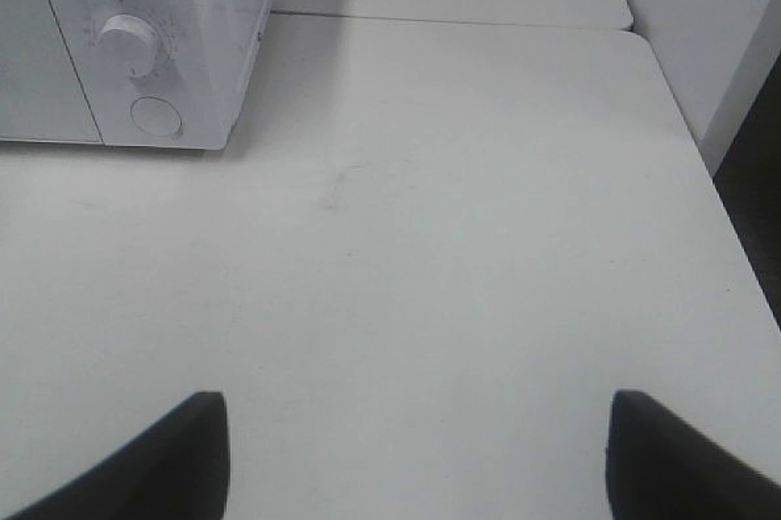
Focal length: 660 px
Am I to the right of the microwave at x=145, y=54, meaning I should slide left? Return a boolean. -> true
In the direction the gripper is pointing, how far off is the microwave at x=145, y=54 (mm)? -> That'd be 357 mm.
